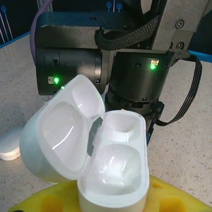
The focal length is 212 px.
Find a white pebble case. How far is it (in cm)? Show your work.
Pixel: (7, 148)
Edges: (6, 160), (9, 130)
Size in pixels = √((9 - 6)² + (160 - 130)²) = 30 px
Actual size ≈ 4.8 cm
Depth = focal length · actual size / size in pixels = 212 · 4.8 / 30 = 33.9 cm
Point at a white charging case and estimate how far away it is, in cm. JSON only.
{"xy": [113, 170], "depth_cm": 7.0}
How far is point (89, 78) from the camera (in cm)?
17.6
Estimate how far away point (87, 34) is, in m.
0.16
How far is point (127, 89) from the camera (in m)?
0.20
